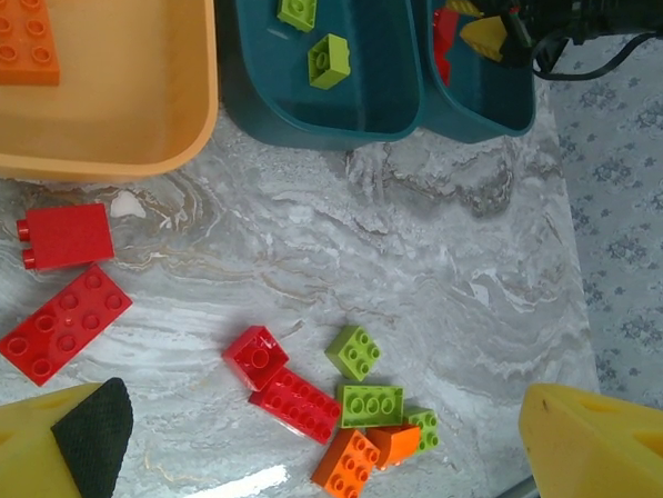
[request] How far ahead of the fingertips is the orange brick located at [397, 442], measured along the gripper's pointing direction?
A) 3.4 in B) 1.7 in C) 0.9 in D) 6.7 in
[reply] D)
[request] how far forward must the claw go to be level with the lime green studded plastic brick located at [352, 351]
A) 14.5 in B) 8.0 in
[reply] B)
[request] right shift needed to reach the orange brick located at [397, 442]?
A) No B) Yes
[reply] B)
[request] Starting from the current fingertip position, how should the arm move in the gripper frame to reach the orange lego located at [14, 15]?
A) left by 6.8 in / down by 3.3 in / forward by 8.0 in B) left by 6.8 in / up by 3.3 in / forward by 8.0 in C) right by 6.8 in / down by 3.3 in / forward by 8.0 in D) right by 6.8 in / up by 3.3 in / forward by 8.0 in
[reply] B)
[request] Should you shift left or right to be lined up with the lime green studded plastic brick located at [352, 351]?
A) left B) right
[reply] B)
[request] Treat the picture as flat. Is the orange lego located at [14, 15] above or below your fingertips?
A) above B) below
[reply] A)
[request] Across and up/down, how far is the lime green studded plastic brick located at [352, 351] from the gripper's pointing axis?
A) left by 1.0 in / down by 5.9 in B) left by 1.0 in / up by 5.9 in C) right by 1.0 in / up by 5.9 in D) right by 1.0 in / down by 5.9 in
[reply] D)
